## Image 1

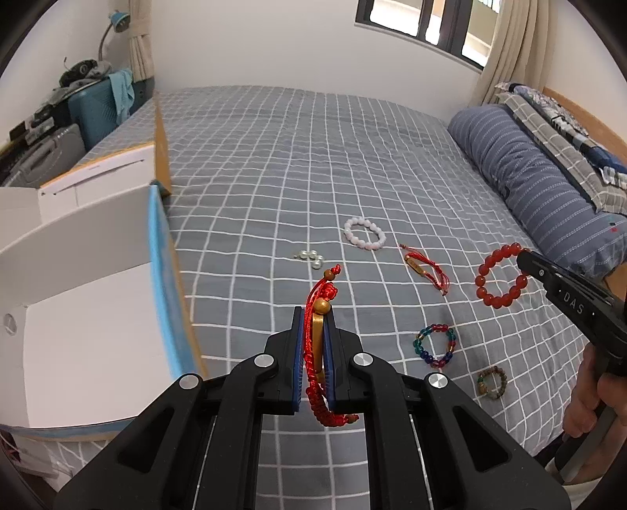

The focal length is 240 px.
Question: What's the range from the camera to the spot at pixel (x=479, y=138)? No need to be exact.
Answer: Around 68cm.

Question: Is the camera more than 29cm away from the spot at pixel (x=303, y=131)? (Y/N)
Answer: Y.

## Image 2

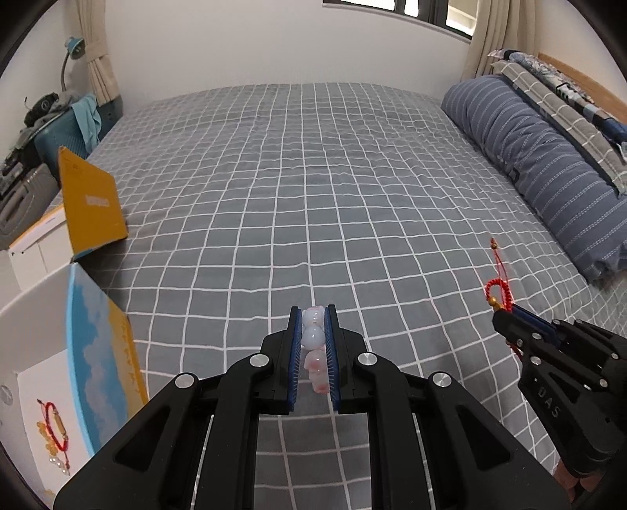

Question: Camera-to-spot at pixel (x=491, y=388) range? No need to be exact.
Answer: Around 19cm.

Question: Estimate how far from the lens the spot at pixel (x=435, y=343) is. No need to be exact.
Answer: Around 23cm.

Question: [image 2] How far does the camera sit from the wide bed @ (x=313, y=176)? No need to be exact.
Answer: Around 45cm.

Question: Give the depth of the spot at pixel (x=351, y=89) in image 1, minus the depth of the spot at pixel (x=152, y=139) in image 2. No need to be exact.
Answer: 30cm.

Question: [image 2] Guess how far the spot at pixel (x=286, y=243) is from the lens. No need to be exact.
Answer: Around 33cm.

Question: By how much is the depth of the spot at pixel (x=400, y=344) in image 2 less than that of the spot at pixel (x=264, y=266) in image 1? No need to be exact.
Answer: 8cm.

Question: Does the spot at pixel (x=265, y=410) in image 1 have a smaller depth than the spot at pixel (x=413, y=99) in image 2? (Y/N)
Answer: Y.

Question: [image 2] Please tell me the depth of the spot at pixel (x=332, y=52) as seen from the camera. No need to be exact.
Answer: Around 72cm.

